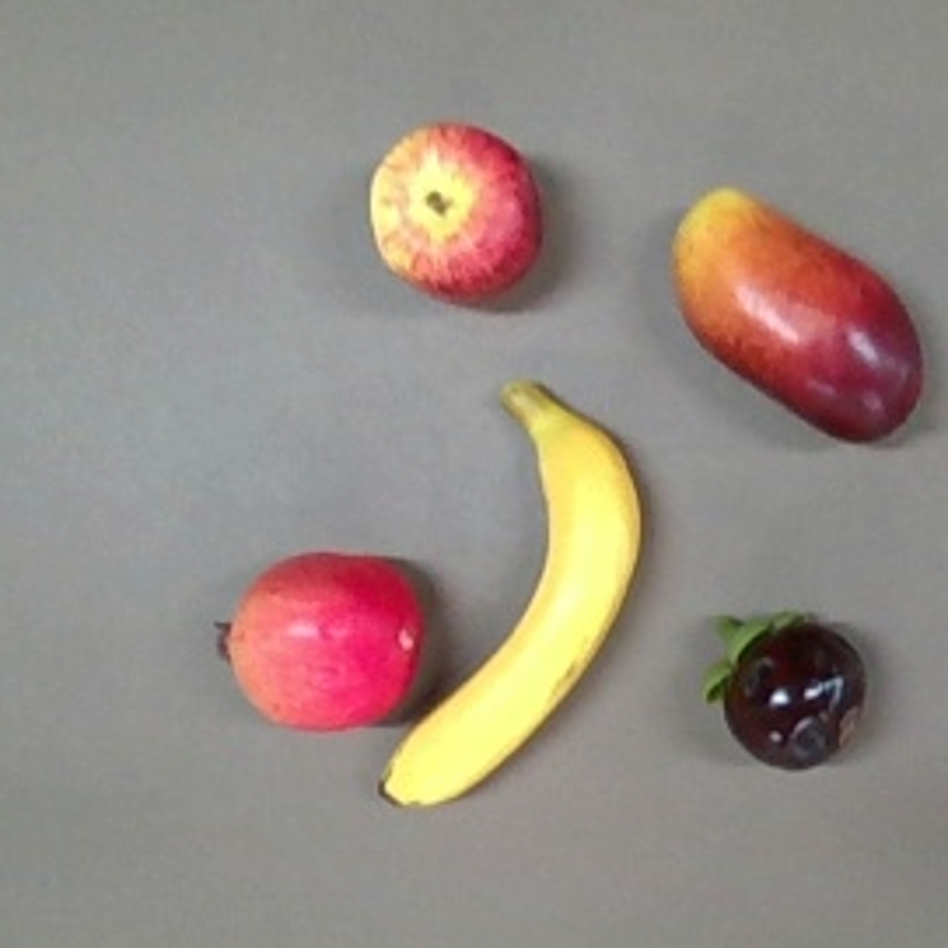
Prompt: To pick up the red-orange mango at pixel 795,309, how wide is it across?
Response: 63 millimeters.

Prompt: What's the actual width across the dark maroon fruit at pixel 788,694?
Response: 64 millimeters.

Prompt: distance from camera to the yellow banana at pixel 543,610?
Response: 566 millimeters.

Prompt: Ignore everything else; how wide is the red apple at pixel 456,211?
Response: 68 millimeters.

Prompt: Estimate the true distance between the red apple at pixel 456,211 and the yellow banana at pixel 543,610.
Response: 165 millimeters.

